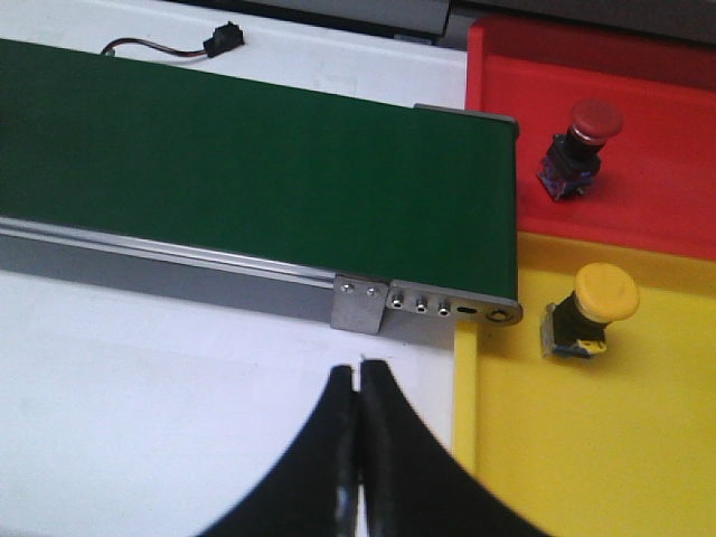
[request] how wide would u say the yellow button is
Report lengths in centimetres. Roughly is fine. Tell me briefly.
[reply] Around 4cm across.
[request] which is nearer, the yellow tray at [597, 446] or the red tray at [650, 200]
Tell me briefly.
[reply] The yellow tray sits closer.
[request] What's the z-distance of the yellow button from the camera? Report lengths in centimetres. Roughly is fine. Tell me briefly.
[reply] The depth is 33cm.
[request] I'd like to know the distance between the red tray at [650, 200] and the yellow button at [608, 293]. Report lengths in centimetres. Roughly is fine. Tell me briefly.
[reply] ~18cm
